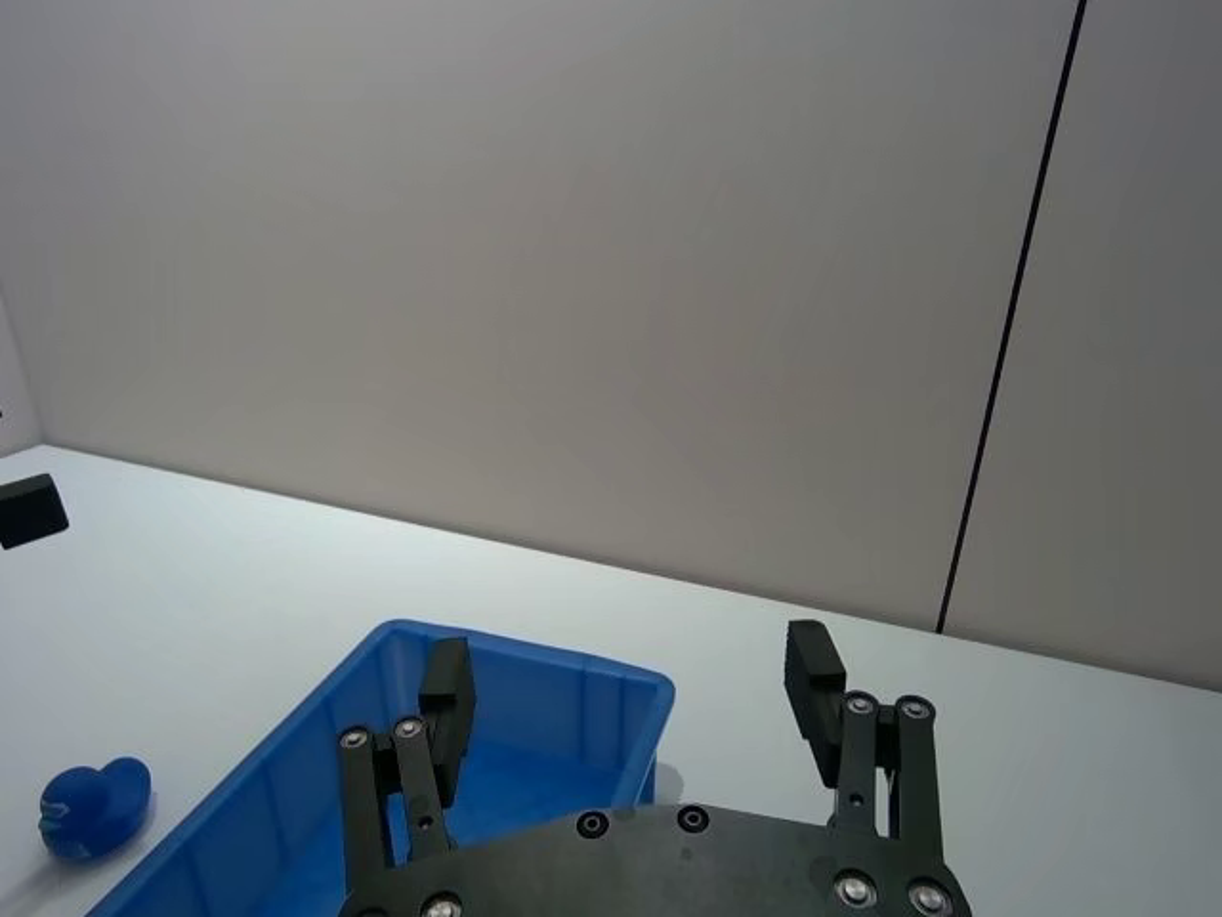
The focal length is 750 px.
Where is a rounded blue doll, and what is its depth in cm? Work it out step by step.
Pixel: (94, 807)
Edge pixels: (87, 766), (105, 854)
Size in the image = sqrt((105 - 87)^2 + (854 - 766)^2) = 90 px
True size: about 4.4 cm
Depth = focal length * true size / size in the image = 750 * 4.4 / 90 = 36.7 cm
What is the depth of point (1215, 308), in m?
0.43
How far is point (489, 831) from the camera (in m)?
0.39
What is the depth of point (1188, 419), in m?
0.45
